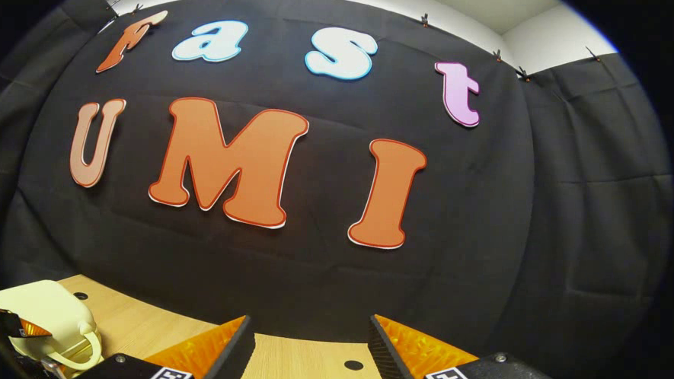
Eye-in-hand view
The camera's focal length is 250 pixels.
<question>What's the distance to point 416,224 from the camera position? Report lengths in cm.</question>
<answer>57.7 centimeters</answer>
<question>How far away from the viewer does point 374,262 sit? Report lengths in cm.</question>
<answer>56.5 centimeters</answer>
<question>Along the viewing direction, how far away is point 193,275? Report lengths in cm.</question>
<answer>49.7 centimeters</answer>
<question>Estimate, in the real 3D scene, the distance from point 383,148 to point 416,224. Report lengths in cm.</question>
<answer>22.5 centimeters</answer>
<question>Depth estimate for point 107,259, please. Report lengths in cm.</question>
<answer>44.1 centimeters</answer>
<question>How far off is point 383,148 from whoever took this picture? Report lengths in cm.</question>
<answer>56.2 centimeters</answer>
<question>Guess how far point 391,87 is from the lens. Report lengths in cm.</question>
<answer>57.0 centimeters</answer>
